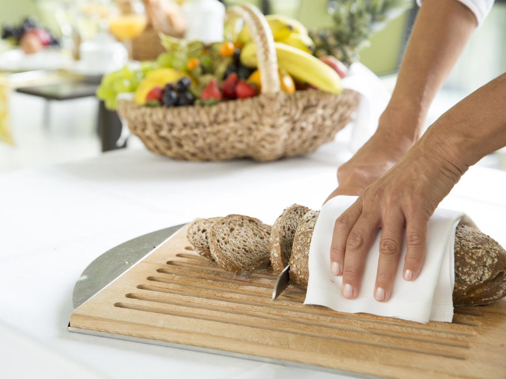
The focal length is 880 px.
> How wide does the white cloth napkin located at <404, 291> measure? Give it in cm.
14.8 cm
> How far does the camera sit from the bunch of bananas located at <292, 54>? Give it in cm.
141.1 cm
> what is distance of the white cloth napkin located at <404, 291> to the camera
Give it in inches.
34.9 in
